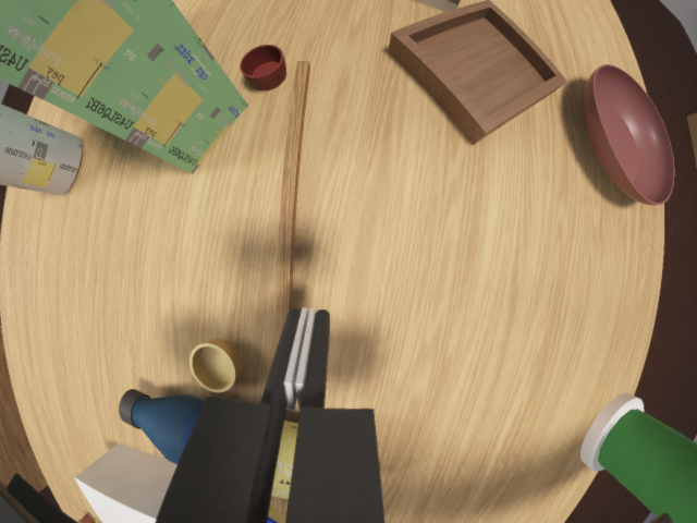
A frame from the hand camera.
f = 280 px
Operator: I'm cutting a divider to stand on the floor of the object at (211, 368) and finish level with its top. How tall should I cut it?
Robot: about 1.2 cm
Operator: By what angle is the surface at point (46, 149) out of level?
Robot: about 90 degrees
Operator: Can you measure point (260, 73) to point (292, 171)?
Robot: about 9.1 cm
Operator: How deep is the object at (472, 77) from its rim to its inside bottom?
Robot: about 1.5 cm
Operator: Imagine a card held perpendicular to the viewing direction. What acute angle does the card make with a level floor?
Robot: about 2 degrees
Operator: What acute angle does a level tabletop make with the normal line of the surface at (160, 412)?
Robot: about 32 degrees
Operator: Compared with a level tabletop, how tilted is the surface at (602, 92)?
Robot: about 40 degrees
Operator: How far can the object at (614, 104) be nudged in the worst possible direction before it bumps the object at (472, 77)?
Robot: about 1.8 cm
